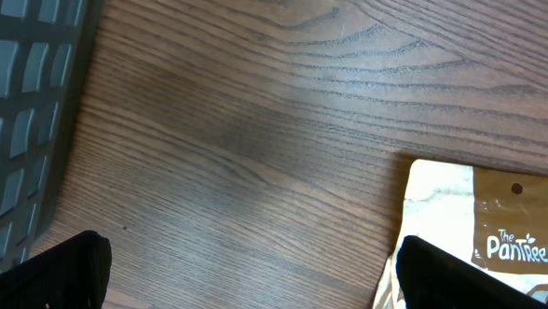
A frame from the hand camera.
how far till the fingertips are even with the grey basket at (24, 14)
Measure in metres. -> 0.071 metres
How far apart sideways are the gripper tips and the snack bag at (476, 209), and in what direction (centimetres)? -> right by 14.9 centimetres
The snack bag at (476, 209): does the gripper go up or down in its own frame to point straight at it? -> down
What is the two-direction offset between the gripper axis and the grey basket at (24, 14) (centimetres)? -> left by 9.8 centimetres, up by 6.5 centimetres
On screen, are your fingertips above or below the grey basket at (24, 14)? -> below
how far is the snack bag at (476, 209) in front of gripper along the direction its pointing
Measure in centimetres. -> 8.7 centimetres
